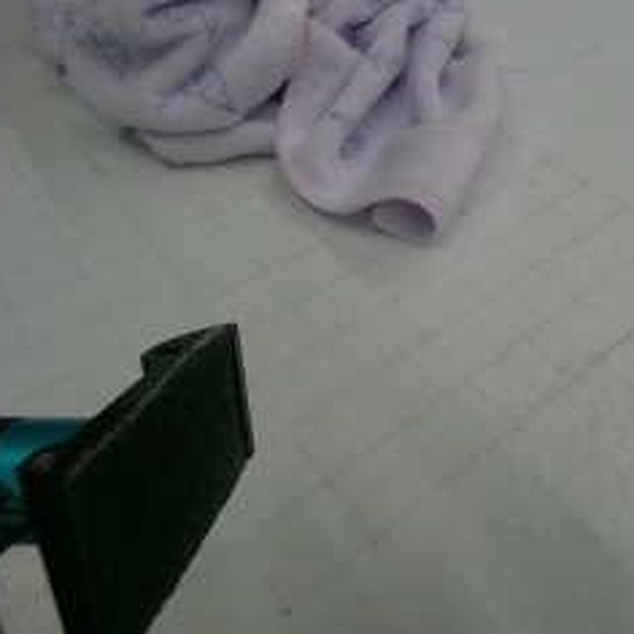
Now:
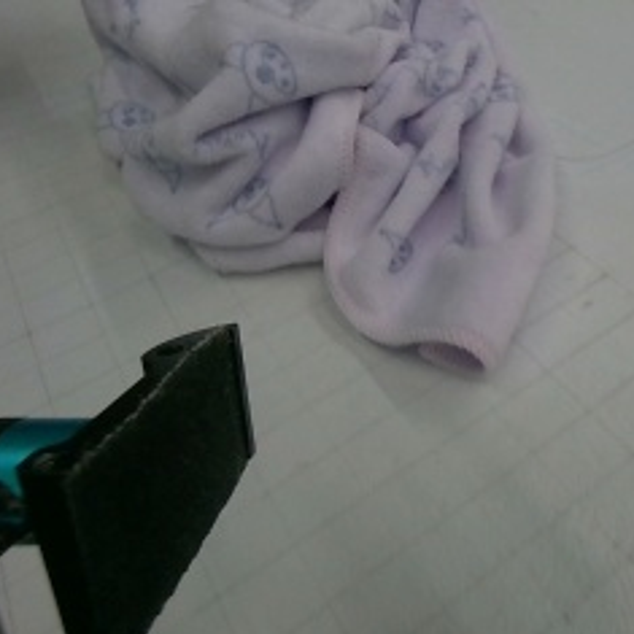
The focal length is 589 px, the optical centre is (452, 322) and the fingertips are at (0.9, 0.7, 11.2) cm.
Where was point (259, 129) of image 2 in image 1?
[208, 11]
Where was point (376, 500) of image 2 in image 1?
[333, 344]
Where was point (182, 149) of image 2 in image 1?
[129, 24]
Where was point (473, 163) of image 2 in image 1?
[421, 59]
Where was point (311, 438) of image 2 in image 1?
[268, 297]
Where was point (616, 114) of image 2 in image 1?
[556, 33]
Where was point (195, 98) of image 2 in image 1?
out of view
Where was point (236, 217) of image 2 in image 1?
[186, 99]
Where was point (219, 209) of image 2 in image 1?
[169, 93]
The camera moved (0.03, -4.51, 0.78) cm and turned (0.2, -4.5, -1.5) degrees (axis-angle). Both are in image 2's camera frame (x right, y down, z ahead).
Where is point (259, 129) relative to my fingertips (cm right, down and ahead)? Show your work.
Same point in image 1: (208, 11)
Lens distortion: small
Without the rotation = (208, 11) rotated by (-0.2, 4.5, 1.5) degrees = (269, 17)
Shift in y = 17 - 129 = -112 px
Pixels from centre = 17 - 322 = -305 px
Depth = (focal length * move down - pixels from centre * move ahead) / shift = (589 * (-4.51) - (-305) * 0.78) / (-112) = (-2656.39 - (-237.9)) / (-112) = -2418.49 / (-112) = 21.6 cm
Right of the camera = (x - centre x) * depth / focal length = (259 - 452) * 21.6 / 589 = -7.1 cm
Down from the camera = (y - centre y) * depth / focal length = (129 - 322) * 21.6 / 589 = -7.1 cm
From the fingertips = (right, down, depth) - fingertips = (-7.1, -7.1, 21.6) - (0.9, 0.7, 11.2) = (-8.0, -7.8, 10.4) cm
Between the fingers? no
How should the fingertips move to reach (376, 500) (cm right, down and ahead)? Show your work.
Same point in image 1: (333, 344)
Lens distortion: small
Without the rotation = (333, 344) rotated by (-0.2, 4.5, 1.5) degrees = (380, 343)
Shift in y = 343 - 500 = -157 px
Pixels from centre = 343 - 322 = 21 px
Depth = (focal length * move down - pixels from centre * move ahead) / shift = (589 * (-4.51) - 21 * 0.78) / (-157) = (-2656.39 - 16.38) / (-157) = -2672.77 / (-157) = 17.0 cm
Right of the camera = (x - centre x) * depth / focal length = (376 - 452) * 17.0 / 589 = -2.2 cm
Down from the camera = (y - centre y) * depth / focal length = (500 - 322) * 17.0 / 589 = 5.1 cm
From the fingertips = (right, down, depth) - fingertips = (-2.2, 5.1, 17.0) - (0.9, 0.7, 11.2) = (-3.1, 4.4, 5.8) cm
Between the fingers? no
